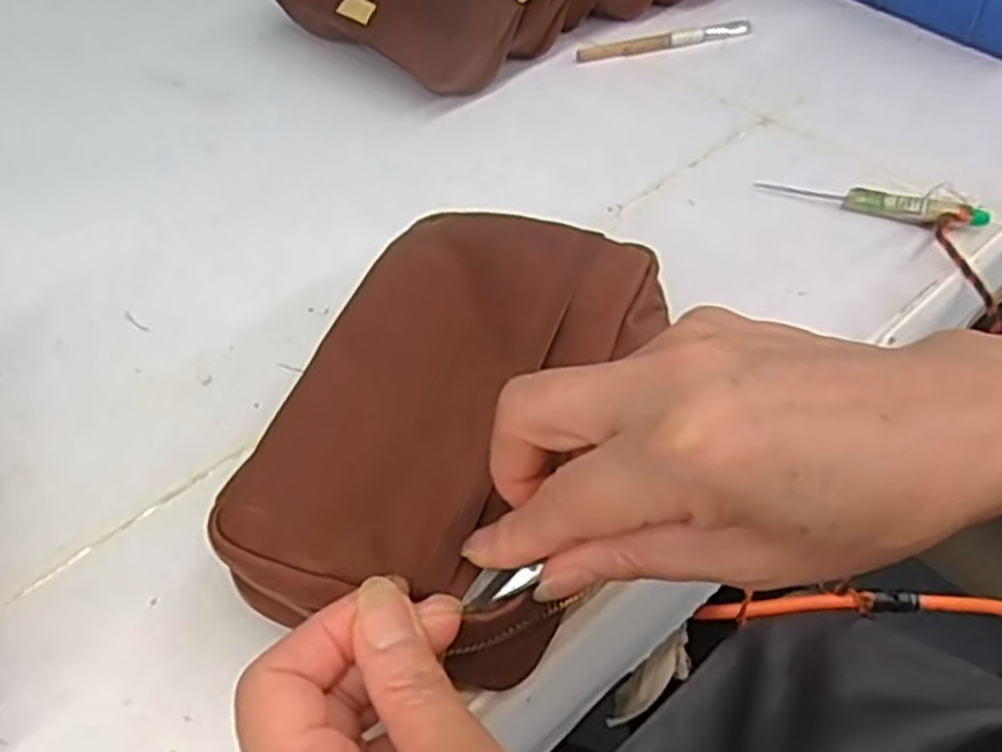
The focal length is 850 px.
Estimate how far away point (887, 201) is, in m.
0.452
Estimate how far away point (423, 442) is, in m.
0.298
